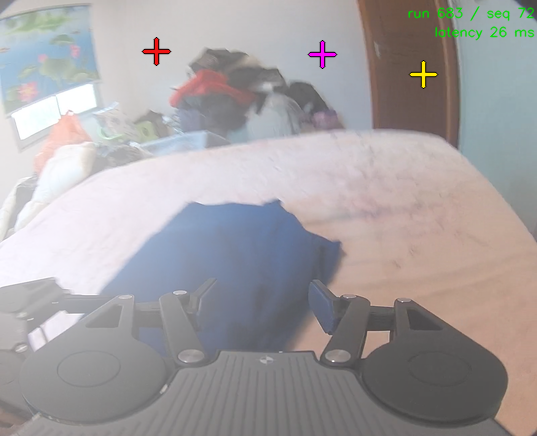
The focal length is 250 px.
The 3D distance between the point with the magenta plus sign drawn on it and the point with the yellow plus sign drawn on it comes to 2.8 ft.
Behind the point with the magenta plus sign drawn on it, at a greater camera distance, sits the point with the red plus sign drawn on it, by 1.0 ft.
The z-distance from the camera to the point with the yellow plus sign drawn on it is 4.7 ft.
